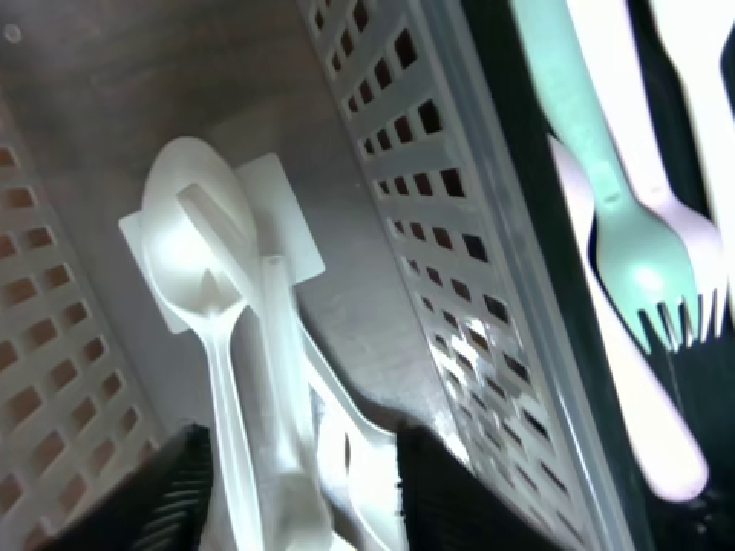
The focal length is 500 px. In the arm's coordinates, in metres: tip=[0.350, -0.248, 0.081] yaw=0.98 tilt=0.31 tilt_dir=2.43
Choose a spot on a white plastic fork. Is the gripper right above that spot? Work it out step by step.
White plastic fork: pixel (620, 63)
Going straight down, the gripper lands at: (288, 339)
Error right in the picture: about 0.106 m
Error up in the picture: about 0.093 m
Picture right, in the arm's axes = (cos(yaw), sin(yaw)) = (cos(0.98), sin(0.98)) = (0.557, 0.830)
Picture up, in the arm's axes = (-sin(yaw), cos(yaw)) = (-0.830, 0.557)
Move = error right * picture right + error up * picture up = 0.106 * (0.557, 0.830) + 0.093 * (-0.830, 0.557) = (-0.018, 0.140) m
Goal = tip + move = (0.350, -0.248) + (-0.018, 0.140) = (0.332, -0.108) m
Distance to move = sqrt((-0.018)^2 + 0.140^2) = 0.141 m
Lined up (within 0.02 m)? 0.141 >= 0.02, so no
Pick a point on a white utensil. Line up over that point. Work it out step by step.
White utensil: pixel (695, 23)
Going straight down, the gripper lands at: (288, 339)
Error right in the picture: about 0.128 m
Error up in the picture: about 0.105 m
Picture right, in the arm's axes = (cos(yaw), sin(yaw)) = (cos(0.98), sin(0.98)) = (0.557, 0.830)
Picture up, in the arm's axes = (-sin(yaw), cos(yaw)) = (-0.830, 0.557)
Move = error right * picture right + error up * picture up = 0.128 * (0.557, 0.830) + 0.105 * (-0.830, 0.557) = (-0.016, 0.165) m
Goal = tip + move = (0.350, -0.248) + (-0.016, 0.165) = (0.334, -0.083) m
Distance to move = sqrt((-0.016)^2 + 0.165^2) = 0.166 m
Lined up before the move (within 0.02 m)? 0.166 >= 0.02, so no
